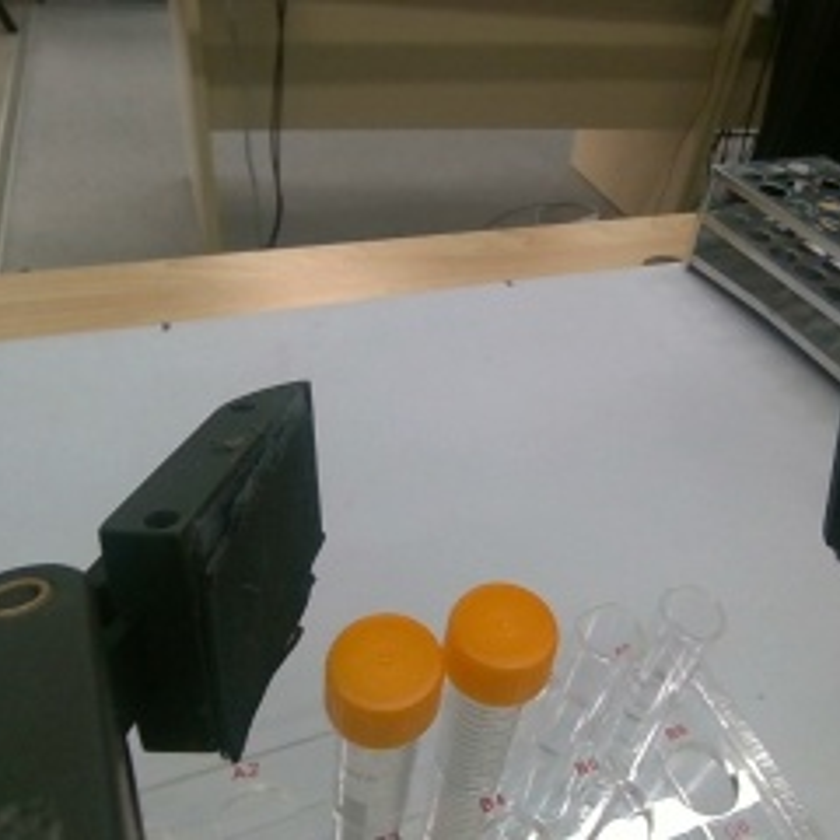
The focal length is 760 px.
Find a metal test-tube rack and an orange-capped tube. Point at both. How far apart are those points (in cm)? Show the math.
Metal test-tube rack: pixel (827, 295), depth ≈ 42.6 cm
Orange-capped tube: pixel (386, 666), depth ≈ 13.1 cm
Difference in the image plane ≈ 23.4 cm
Depth difference = 42.6 − 13.1 = 29.5 cm
Total distance = √(difference in the image plane² + depth difference²) = √(23.4² + 29.5²) = 37.7 cm
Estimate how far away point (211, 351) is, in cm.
38.2
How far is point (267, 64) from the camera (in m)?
1.373
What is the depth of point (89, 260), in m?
1.679
